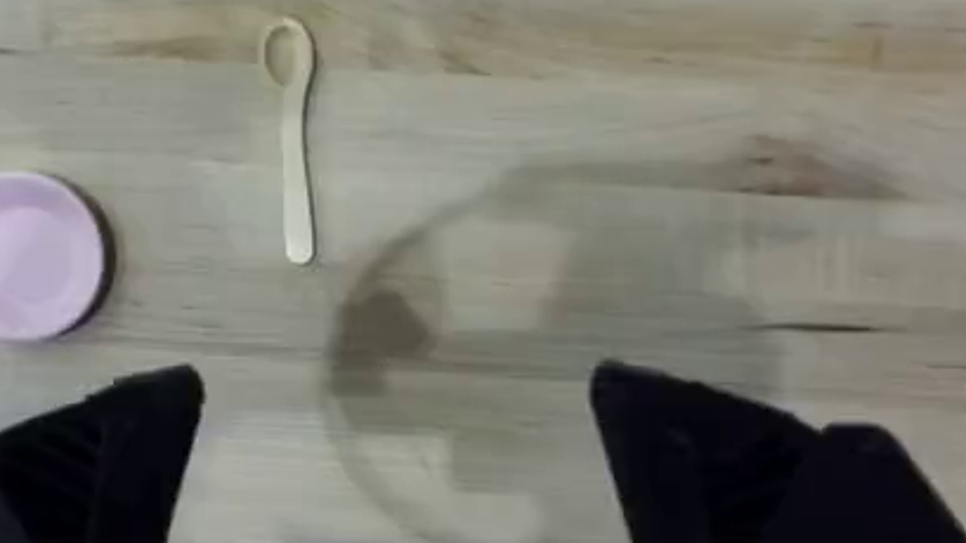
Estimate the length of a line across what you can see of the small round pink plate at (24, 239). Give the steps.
Physical span ≈ 7.8 cm
Opposite edges: (22, 173), (22, 341)
Span in pixels = 341 - 173 = 168 px
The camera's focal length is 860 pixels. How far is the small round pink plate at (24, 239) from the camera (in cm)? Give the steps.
Distance from the camera = focal length * physical span / span in pixels = 860 * 7.8 / 168 = 39.9 cm
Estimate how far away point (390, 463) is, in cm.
40.8
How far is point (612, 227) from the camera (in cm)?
39.2
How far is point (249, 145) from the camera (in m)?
0.401
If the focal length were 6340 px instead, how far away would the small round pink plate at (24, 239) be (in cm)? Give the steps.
Distance from the camera = focal length * physical span / span in pixels = 6340 * 7.8 / 168 = 294.4 cm
